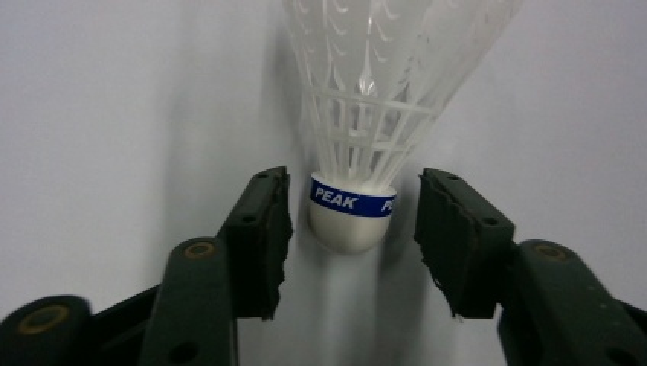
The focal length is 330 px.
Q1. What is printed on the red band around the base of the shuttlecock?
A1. The band is blue, not red; it reads "PEAK".

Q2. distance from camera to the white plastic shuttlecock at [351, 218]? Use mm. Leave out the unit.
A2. 81

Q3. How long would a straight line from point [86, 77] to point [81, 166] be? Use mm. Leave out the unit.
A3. 36

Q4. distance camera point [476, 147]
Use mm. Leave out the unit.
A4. 113

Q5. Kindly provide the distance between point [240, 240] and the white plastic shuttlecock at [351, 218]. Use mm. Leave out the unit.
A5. 27

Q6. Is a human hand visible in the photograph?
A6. No, none is visible.

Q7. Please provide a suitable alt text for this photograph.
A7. A shuttlecock is positioned between the two black jaws of a gripper, against a plain pale surface.

